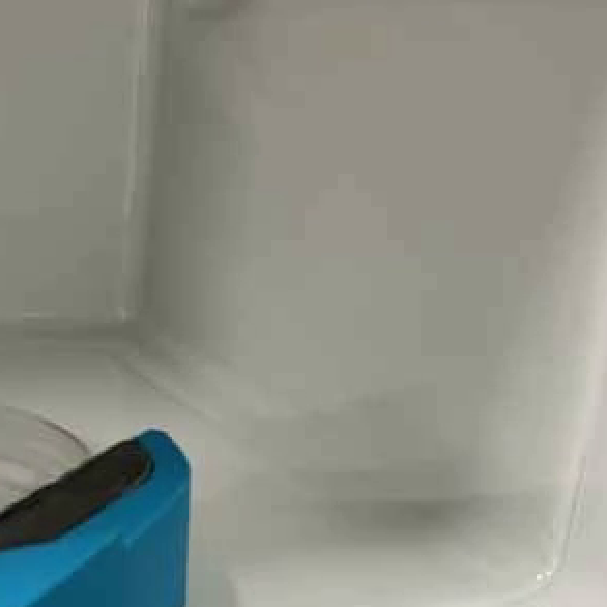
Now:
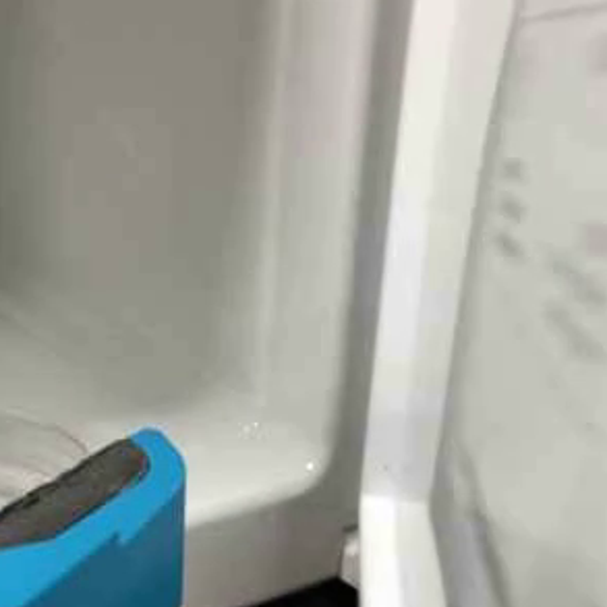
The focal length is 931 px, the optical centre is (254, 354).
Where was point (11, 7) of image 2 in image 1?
[196, 37]
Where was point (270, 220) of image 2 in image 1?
[604, 301]
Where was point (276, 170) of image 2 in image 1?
out of view
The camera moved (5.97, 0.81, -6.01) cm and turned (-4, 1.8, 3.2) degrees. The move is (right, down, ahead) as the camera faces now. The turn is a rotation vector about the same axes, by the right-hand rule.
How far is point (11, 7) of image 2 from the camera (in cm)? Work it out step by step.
Same point in image 1: (196, 37)
Lens distortion: small
Without the rotation = (196, 37) rotated by (4, -1.8, -3.2) degrees = (145, -34)
Parallax in x = 145 - 11 = 134 px
Pixels from centre = 145 - 254 = -109 px
Depth = (focal length × move right - pixels from centre × move ahead) / parallax = (931 × 5.97 - (-109) × (-6.01)) / 134 = (5558.07 - 655.09) / 134 = 4902.98 / 134 = 36.6 cm
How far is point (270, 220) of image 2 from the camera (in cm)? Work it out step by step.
Same point in image 1: (604, 301)
Lens distortion: small
Without the rotation = (604, 301) rotated by (4, -1.8, -3.2) degrees = (568, 218)
Parallax in x = 568 - 270 = 298 px
Pixels from centre = 568 - 254 = 314 px
Depth = (focal length × move right - pixels from centre × move ahead) / parallax = (931 × 5.97 - 314 × (-6.01)) / 298 = (5558.07 - (-1887.14)) / 298 = 7445.21 / 298 = 25.0 cm
